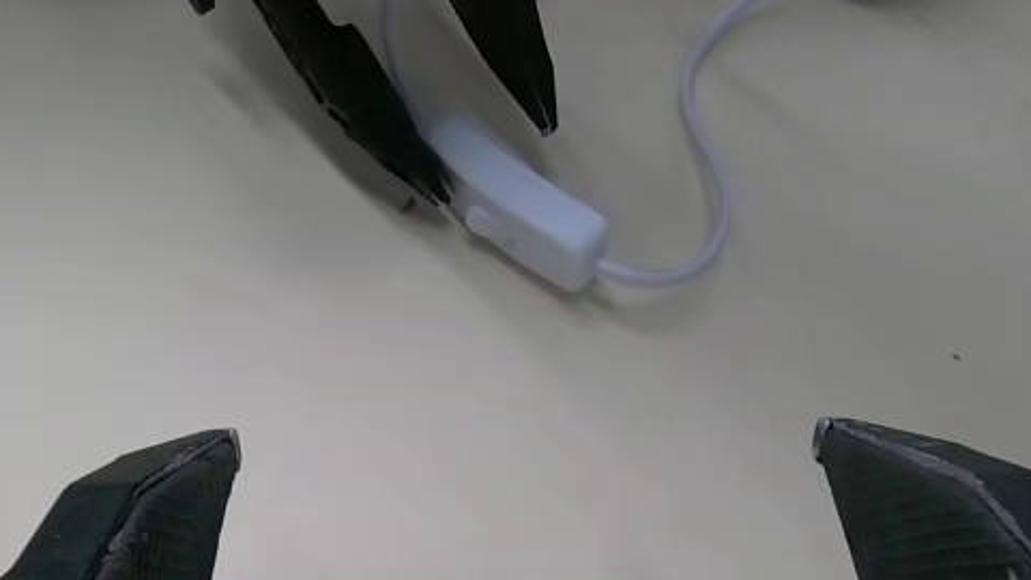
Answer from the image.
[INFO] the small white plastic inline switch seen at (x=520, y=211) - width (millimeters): 22
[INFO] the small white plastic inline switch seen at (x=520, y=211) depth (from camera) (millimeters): 227
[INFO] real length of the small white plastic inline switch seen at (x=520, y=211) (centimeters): 5.7
